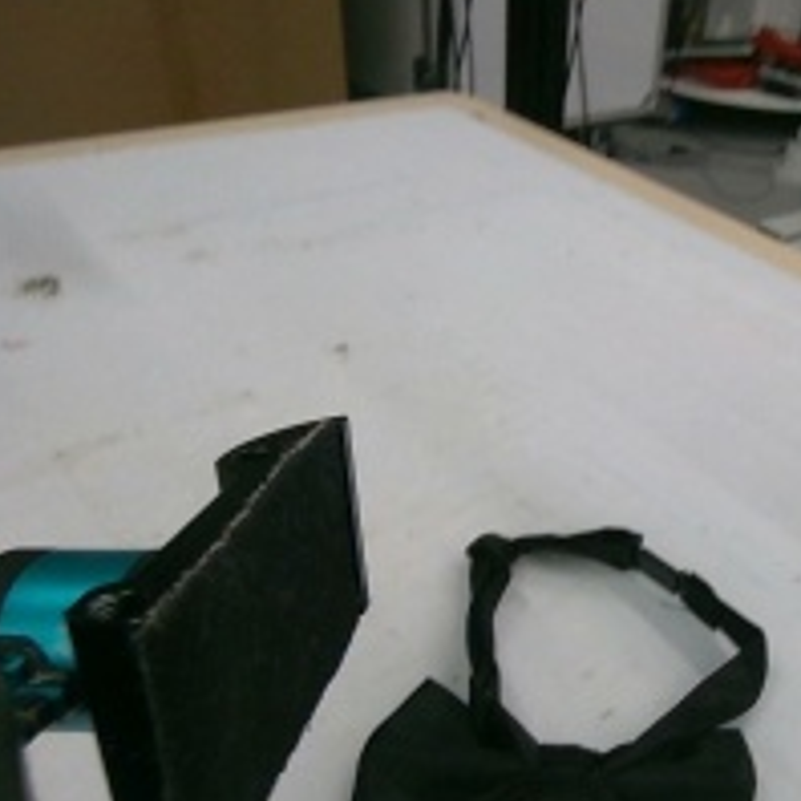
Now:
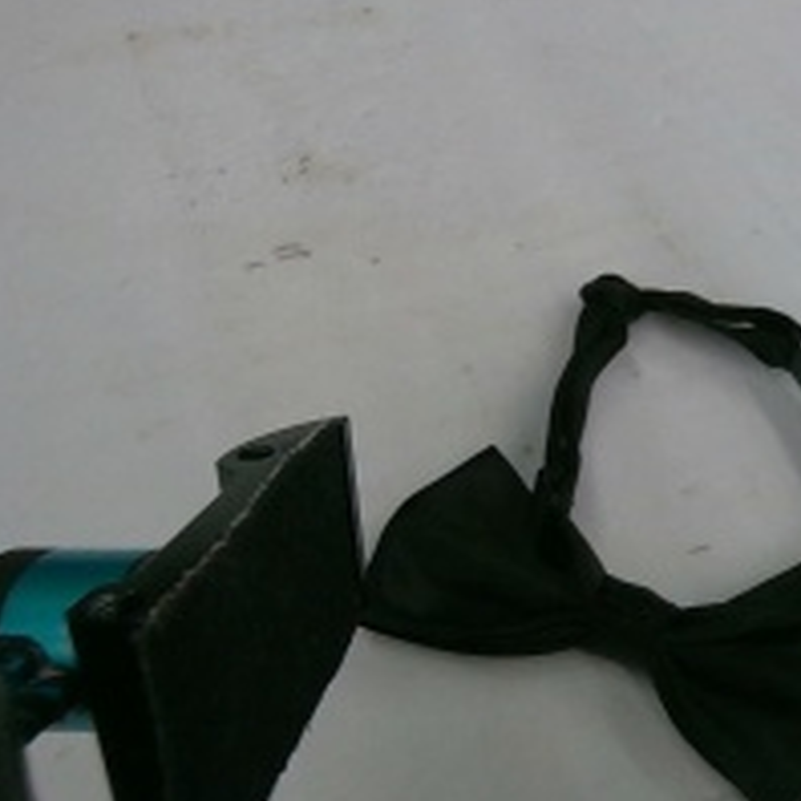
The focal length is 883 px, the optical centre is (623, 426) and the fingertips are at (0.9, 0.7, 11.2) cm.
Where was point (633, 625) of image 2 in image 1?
[570, 771]
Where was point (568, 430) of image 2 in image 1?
[483, 646]
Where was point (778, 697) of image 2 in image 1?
[694, 795]
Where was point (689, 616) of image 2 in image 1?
[611, 755]
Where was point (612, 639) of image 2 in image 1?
[557, 793]
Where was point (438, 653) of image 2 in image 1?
out of view
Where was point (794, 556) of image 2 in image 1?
[677, 696]
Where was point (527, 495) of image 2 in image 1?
[465, 707]
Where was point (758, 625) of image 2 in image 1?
[663, 741]
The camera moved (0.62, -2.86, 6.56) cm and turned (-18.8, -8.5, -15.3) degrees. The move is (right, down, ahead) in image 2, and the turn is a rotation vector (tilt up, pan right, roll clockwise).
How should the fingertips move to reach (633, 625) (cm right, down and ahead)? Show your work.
Match in image 1: (570, 771)
Lens distortion: small
Corrected for the turn = (570, 771) rotated by (18.8, 8.5, 15.3) degrees = (654, 460)
Disparity in y = 460 − 625 = -165 px
Pixels from centre = 460 − 426 = 34 px
Depth = (focal length × move down − pixels from centre × move ahead) / disparity = (883 × (-2.86) − 34 × 6.56) / (-165) = (-2525.38 − 223.04) / (-165) = -2748.42 / (-165) = 16.7 cm
Right of the camera = (x − centre x) × depth / focal length = (633 − 623) × 16.7 / 883 = 0.2 cm
Down from the camera = (y − centre y) × depth / focal length = (625 − 426) × 16.7 / 883 = 3.8 cm
From the fingertips = (right, down, depth) − fingertips = (0.2, 3.8, 16.7) − (0.9, 0.7, 11.2) = (-0.7, 3.1, 5.5) cm
Between the fingers? no
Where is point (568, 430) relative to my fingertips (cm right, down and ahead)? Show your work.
Match in image 1: (483, 646)
Lens distortion: small
Corrected for the turn = (483, 646) rotated by (18.8, 8.5, 15.3) degrees = (603, 328)
Disparity in y = 328 − 430 = -102 px
Pixels from centre = 328 − 426 = -98 px
Depth = (focal length × move down − pixels from centre × move ahead) / disparity = (883 × (-2.86) − (-98) × 6.56) / (-102) = (-2525.38 − (-642.88)) / (-102) = -1882.5 / (-102) = 18.5 cm
Right of the camera = (x − centre x) × depth / focal length = (568 − 623) × 18.5 / 883 = -1.2 cm
Down from the camera = (y − centre y) × depth / focal length = (430 − 426) × 18.5 / 883 = 0.1 cm
From the fingertips = (right, down, depth) − fingertips = (-1.2, 0.1, 18.5) − (0.9, 0.7, 11.2) = (-2.1, -0.6, 7.3) cm
Between the fingers? no
